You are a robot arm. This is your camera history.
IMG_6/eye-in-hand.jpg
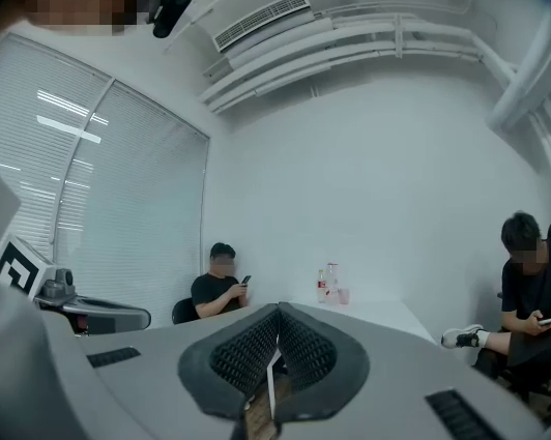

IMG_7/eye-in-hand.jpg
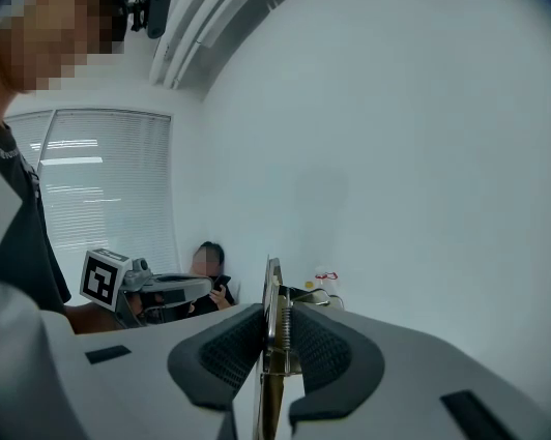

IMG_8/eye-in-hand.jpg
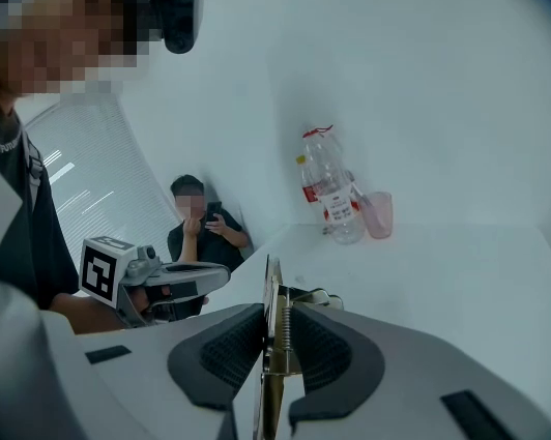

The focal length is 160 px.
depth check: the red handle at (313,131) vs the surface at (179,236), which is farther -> The surface at (179,236)
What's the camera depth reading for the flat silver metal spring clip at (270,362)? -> Around 75 millimeters
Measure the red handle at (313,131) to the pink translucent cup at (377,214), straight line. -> Around 237 millimeters
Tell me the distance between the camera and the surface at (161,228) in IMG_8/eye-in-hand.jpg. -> Around 1023 millimeters
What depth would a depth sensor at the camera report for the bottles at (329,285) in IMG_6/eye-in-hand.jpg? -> Around 988 millimeters
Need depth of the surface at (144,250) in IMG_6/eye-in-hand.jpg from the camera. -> Around 948 millimeters
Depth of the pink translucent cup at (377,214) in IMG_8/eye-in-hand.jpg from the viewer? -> Around 324 millimeters
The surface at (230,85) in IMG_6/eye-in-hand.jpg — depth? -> Around 1373 millimeters
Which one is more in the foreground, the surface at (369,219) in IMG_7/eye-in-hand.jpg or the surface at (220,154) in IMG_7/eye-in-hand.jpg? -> The surface at (369,219) in IMG_7/eye-in-hand.jpg
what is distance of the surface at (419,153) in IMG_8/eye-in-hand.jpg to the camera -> Around 225 millimeters
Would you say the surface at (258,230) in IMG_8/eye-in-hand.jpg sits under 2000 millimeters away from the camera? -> Yep
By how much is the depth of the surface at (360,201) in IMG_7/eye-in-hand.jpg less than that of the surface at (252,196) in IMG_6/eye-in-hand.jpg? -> 1114 millimeters
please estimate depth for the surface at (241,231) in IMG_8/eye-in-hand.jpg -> Around 1006 millimeters
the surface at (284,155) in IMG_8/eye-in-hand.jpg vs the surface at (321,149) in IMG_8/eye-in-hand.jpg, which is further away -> The surface at (284,155) in IMG_8/eye-in-hand.jpg
